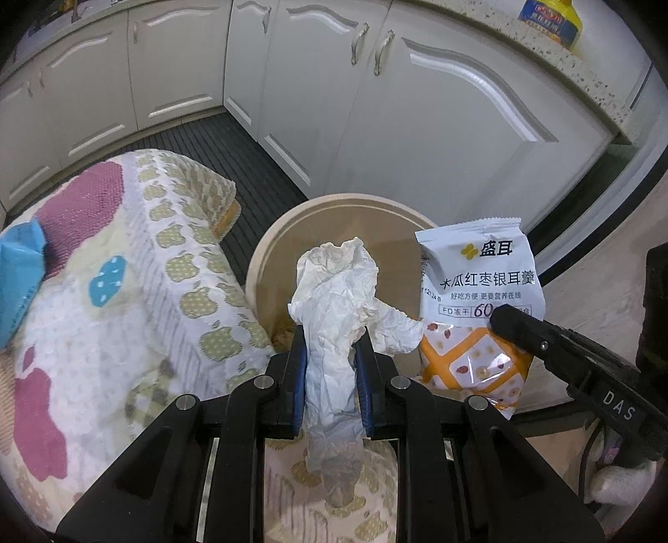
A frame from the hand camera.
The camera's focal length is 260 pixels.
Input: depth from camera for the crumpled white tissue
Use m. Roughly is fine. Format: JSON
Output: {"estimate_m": 0.12}
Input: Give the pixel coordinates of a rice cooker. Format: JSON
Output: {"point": null}
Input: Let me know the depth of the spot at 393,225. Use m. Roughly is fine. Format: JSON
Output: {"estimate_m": 0.33}
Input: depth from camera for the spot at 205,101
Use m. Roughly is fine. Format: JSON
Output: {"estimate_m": 0.97}
